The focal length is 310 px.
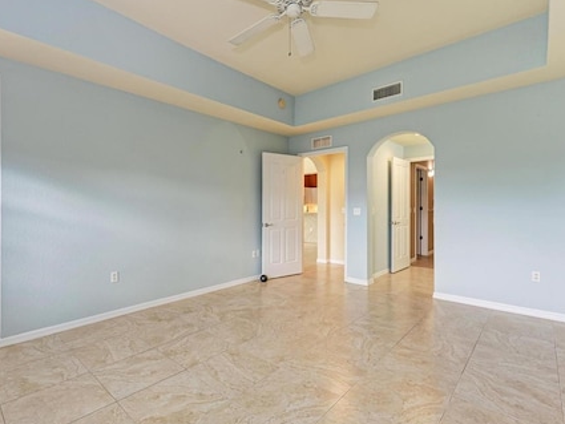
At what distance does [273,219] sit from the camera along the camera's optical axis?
213 inches

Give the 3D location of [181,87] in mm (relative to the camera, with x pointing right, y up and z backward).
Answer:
(-1169, 1424, -3453)

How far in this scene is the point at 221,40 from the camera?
11.1 feet

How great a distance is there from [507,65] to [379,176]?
8.07 feet

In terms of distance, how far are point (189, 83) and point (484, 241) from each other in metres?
4.03

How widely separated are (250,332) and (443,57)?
3729mm

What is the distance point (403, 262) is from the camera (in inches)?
253

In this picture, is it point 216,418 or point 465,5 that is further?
point 465,5

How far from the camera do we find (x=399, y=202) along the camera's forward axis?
20.6ft

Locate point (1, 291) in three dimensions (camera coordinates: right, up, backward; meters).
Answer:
(-2.53, -0.72, -2.60)

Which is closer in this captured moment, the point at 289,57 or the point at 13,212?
the point at 13,212

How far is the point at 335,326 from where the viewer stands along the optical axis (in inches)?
133

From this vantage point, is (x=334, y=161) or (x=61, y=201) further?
(x=334, y=161)

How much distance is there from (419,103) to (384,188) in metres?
1.95

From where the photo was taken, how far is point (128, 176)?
11.6ft

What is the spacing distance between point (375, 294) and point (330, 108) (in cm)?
278

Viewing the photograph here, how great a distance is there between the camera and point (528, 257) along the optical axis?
3.86 metres

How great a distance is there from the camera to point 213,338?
298 cm

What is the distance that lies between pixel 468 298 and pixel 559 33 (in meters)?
2.92

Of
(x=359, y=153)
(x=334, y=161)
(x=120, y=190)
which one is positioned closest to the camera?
(x=120, y=190)

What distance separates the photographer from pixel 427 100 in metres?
4.11

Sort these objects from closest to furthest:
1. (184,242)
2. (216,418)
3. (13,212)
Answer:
(216,418) < (13,212) < (184,242)

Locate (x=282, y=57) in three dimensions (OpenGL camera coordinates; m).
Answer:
(-0.03, 1.90, -3.85)
